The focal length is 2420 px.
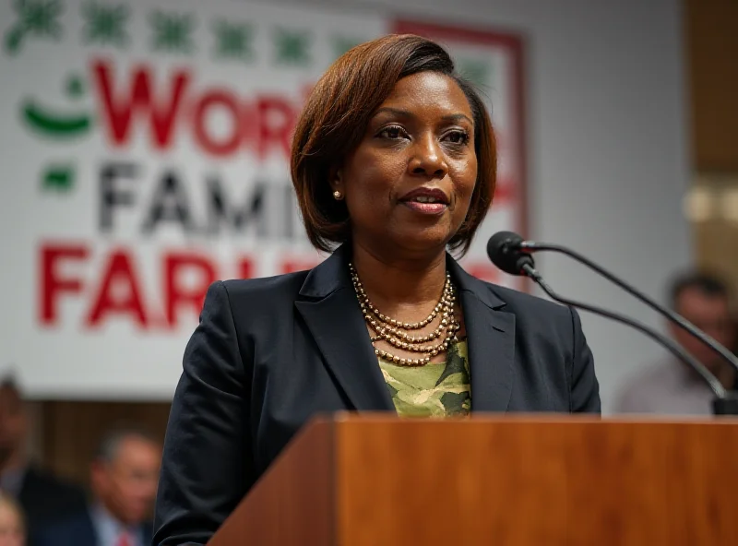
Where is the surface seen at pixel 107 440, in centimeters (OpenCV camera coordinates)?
(-109, 70, 1006)

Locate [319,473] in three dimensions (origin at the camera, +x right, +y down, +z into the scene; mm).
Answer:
(-52, 213, 2570)

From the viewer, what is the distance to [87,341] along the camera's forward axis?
30.1ft

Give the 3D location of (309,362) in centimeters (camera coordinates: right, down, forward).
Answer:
(-9, 14, 386)

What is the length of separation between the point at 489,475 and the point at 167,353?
687 cm

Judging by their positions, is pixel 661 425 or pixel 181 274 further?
pixel 181 274

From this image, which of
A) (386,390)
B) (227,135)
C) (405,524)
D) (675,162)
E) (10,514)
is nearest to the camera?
(405,524)

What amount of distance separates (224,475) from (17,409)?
558 centimetres

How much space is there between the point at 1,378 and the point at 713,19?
18.6ft

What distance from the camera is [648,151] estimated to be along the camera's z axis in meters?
11.7

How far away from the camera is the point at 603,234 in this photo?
453 inches

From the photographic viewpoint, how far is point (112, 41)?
9594 mm

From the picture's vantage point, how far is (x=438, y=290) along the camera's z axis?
4293 millimetres

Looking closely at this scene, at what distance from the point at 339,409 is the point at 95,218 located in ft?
18.7

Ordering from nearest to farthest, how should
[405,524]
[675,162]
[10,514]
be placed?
[405,524]
[10,514]
[675,162]

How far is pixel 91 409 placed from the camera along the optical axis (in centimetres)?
1254

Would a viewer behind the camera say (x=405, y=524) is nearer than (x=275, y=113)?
Yes

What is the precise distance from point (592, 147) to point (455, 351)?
24.7ft

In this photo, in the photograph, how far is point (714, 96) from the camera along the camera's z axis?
1333cm

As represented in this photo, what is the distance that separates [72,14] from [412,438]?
7095mm

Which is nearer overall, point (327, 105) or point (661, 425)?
point (661, 425)

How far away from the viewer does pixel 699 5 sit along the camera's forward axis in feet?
43.3

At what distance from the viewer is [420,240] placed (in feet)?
13.1
